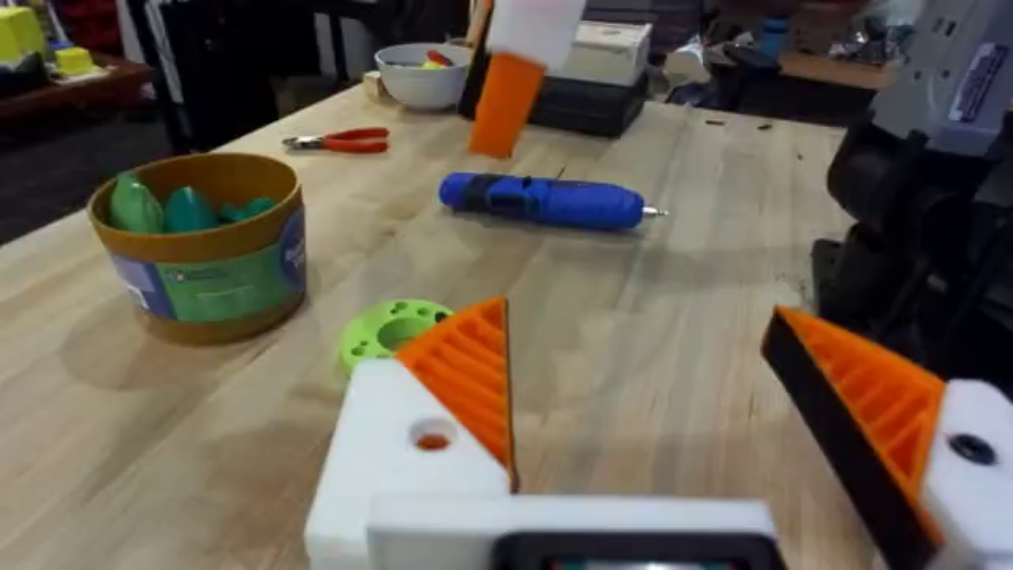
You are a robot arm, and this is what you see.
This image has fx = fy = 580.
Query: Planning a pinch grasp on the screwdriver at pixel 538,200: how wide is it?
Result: about 4.5 centimeters
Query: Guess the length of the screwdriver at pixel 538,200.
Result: about 21.0 centimeters
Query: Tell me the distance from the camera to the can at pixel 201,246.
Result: about 36.8 centimeters
